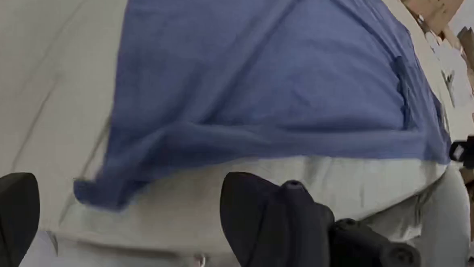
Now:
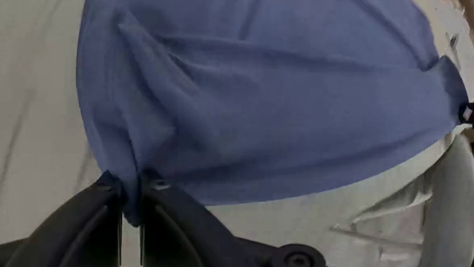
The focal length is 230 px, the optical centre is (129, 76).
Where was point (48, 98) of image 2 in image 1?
[76, 81]
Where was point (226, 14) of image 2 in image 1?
[233, 30]
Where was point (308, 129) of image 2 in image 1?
[303, 127]
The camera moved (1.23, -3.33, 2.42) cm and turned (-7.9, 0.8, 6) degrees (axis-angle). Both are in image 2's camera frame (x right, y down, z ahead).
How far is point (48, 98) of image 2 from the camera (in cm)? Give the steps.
In image 1: (76, 81)
Lens distortion: small
Corrected for the turn = (76, 81) rotated by (7.9, -0.8, -6) degrees = (71, 55)
Disparity in y = 55 - 98 = -43 px
Pixels from centre = 55 - 76 = -21 px
Depth = (focal length · move down - pixels from centre · move ahead) / disparity = (230 · (-3.33) - (-21) · 2.42) / (-43) = (-765.9 - (-50.82)) / (-43) = -715.08 / (-43) = 16.6 cm
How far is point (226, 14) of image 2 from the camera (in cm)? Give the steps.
In image 1: (233, 30)
Lens distortion: too large to triangulate
Depth by eye ≈ 18.8 cm
